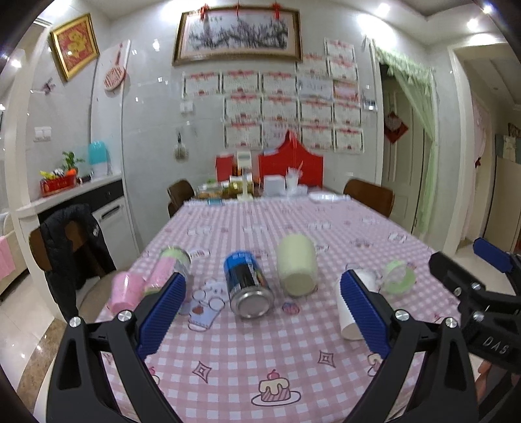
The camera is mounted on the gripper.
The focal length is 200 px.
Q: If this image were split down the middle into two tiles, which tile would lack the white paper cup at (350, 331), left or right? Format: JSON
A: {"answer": "left"}
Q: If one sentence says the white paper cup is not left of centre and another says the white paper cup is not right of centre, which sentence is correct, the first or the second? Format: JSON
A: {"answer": "the first"}
